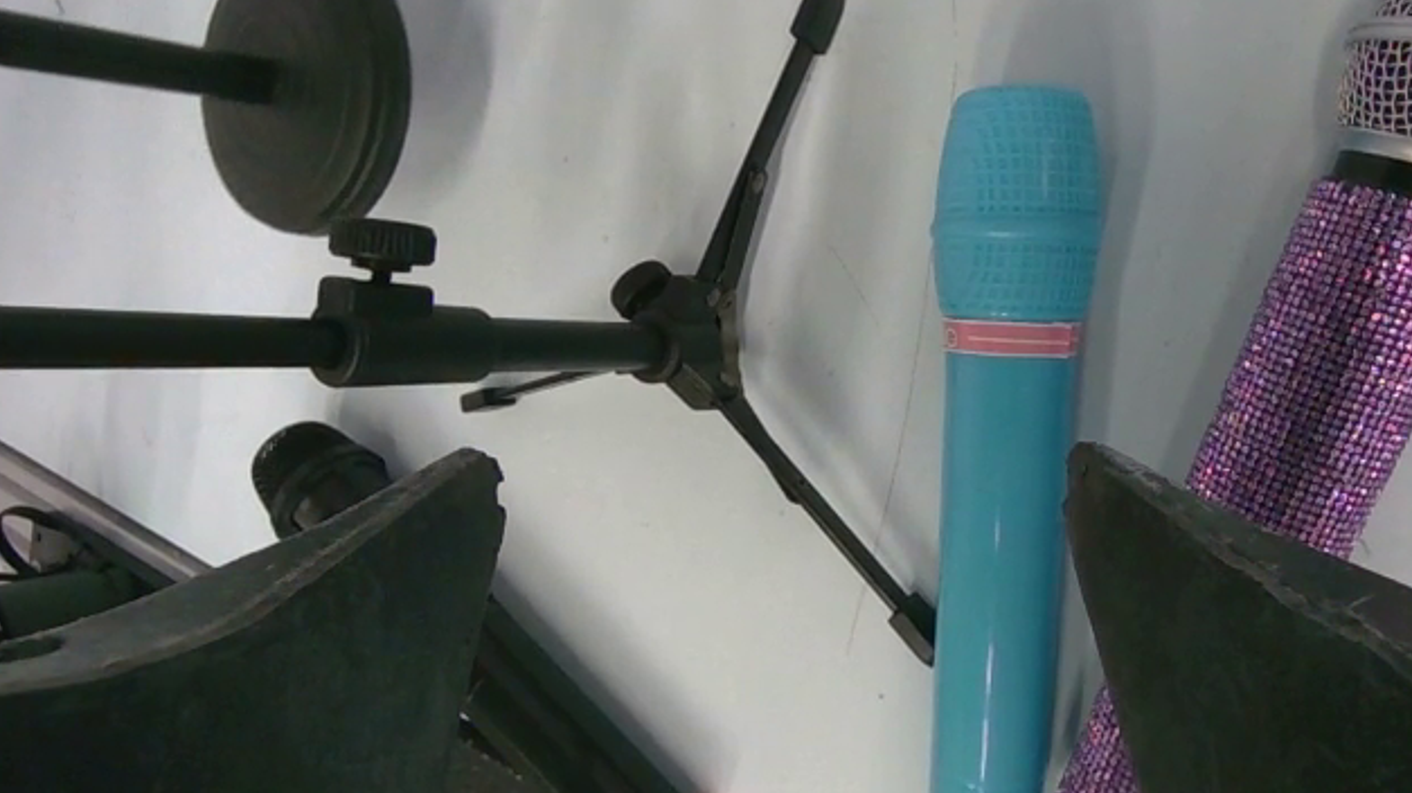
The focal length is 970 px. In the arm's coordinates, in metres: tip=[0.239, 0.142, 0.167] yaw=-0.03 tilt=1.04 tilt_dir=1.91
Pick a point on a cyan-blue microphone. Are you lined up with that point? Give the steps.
Cyan-blue microphone: pixel (1019, 185)
Where the gripper would land, going straight down: (1024, 439)
Error right in the image ≈ 0.003 m
Error up in the image ≈ 0.064 m
Image right, in the arm's axes = (cos(yaw), sin(yaw)) = (cos(-0.03), sin(-0.03)) = (1.000, -0.030)
Image up, in the arm's axes = (-sin(yaw), cos(yaw)) = (0.030, 1.000)
Move = error right * image right + error up * image up = 0.003 * (1.000, -0.030) + 0.064 * (0.030, 1.000) = (0.005, 0.064) m
New position = tip + move = (0.239, 0.142) + (0.005, 0.064) = (0.244, 0.206) m
Length of the move = sqrt(0.005^2 + 0.064^2) = 0.064 m
Lined up (within 0.02 m)? 0.064 >= 0.02, so no
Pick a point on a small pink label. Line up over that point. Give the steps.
Small pink label: pixel (971, 336)
Where the gripper would land, going straight down: (1024, 439)
Error right in the image ≈ -0.012 m
Error up in the image ≈ 0.027 m
Image right, in the arm's axes = (cos(yaw), sin(yaw)) = (cos(-0.03), sin(-0.03)) = (1.000, -0.030)
Image up, in the arm's axes = (-sin(yaw), cos(yaw)) = (0.030, 1.000)
Move = error right * image right + error up * image up = -0.012 * (1.000, -0.030) + 0.027 * (0.030, 1.000) = (-0.011, 0.027) m
New position = tip + move = (0.239, 0.142) + (-0.011, 0.027) = (0.228, 0.169) m
Length of the move = sqrt((-0.011)^2 + 0.027^2) = 0.029 m
Lined up to begin with (within 0.02 m)? 0.029 >= 0.02, so no
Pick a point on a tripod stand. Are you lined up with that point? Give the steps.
Tripod stand: pixel (381, 339)
Where the gripper would land, going straight down: (1024, 439)
Error right in the image ≈ -0.101 m
Error up in the image ≈ 0.022 m
Image right, in the arm's axes = (cos(yaw), sin(yaw)) = (cos(-0.03), sin(-0.03)) = (1.000, -0.030)
Image up, in the arm's axes = (-sin(yaw), cos(yaw)) = (0.030, 1.000)
Move = error right * image right + error up * image up = -0.101 * (1.000, -0.030) + 0.022 * (0.030, 1.000) = (-0.100, 0.025) m
New position = tip + move = (0.239, 0.142) + (-0.100, 0.025) = (0.139, 0.167) m
Length of the move = sqrt((-0.100)^2 + 0.025^2) = 0.103 m
Lined up (within 0.02 m)? 0.103 >= 0.02, so no
